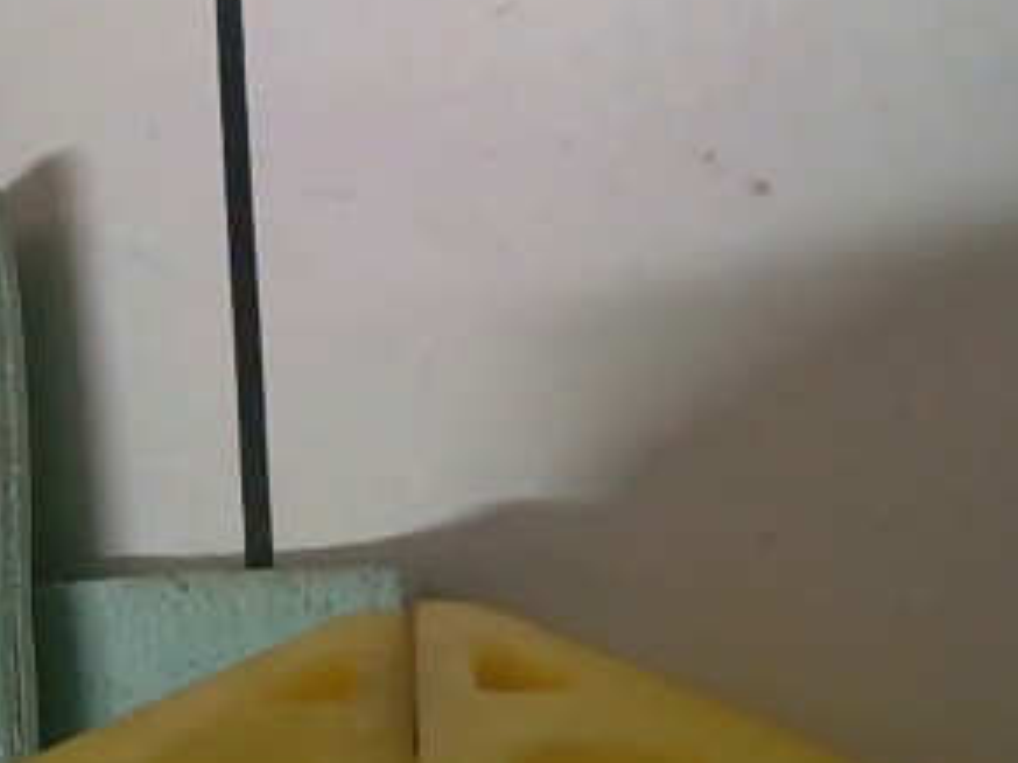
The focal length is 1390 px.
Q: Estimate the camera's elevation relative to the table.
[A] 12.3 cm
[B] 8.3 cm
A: B
